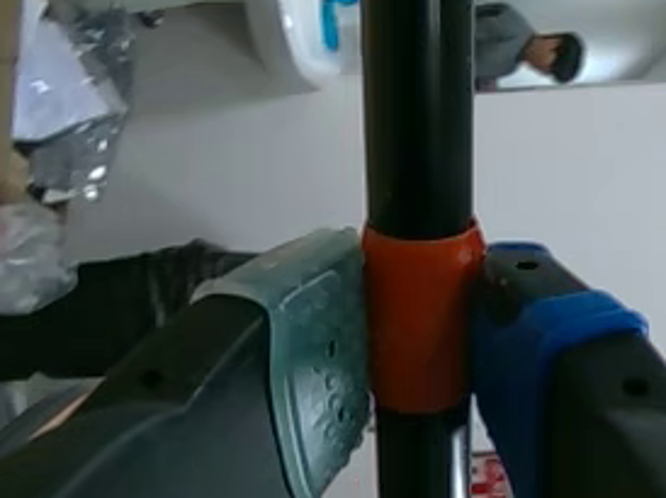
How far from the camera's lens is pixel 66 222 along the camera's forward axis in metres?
2.130

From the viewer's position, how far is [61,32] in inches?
79.45

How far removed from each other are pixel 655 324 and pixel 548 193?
41.8 cm

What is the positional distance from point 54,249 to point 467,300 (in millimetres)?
1932

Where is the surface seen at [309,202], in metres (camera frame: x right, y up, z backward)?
(-0.050, 0.111, -2.343)

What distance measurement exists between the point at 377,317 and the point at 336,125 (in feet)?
7.373

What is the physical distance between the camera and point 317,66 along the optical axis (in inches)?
86.56

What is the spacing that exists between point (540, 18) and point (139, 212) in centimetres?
107.9

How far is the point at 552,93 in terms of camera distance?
7.545 ft

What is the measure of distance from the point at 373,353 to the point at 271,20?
6.499 feet

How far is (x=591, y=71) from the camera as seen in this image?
2.288m

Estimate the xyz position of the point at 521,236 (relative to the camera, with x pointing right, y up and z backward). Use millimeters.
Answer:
(461, 30, -2307)

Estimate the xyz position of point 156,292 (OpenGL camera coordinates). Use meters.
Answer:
(-0.367, -0.093, -2.131)

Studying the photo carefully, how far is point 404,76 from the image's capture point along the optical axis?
0.107m

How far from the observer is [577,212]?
2.286 meters

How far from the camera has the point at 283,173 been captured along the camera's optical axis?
7.714 feet

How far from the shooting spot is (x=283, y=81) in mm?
2294
